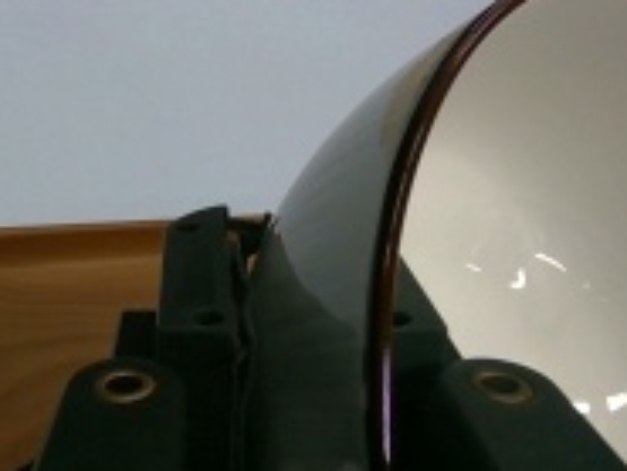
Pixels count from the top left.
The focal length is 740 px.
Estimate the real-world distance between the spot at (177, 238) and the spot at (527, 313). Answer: They're about 10.4 centimetres apart.
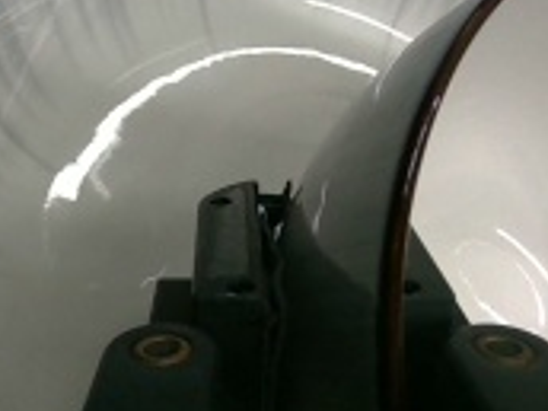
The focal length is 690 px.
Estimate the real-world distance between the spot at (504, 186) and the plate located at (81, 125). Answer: They're about 10.2 centimetres apart.
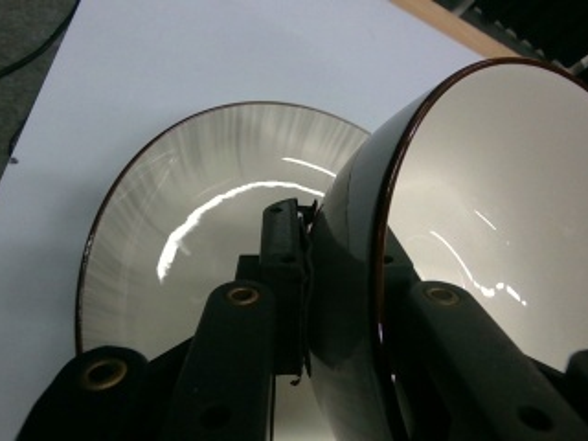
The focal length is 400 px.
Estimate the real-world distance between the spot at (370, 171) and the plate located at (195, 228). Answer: They're about 8.8 centimetres apart.
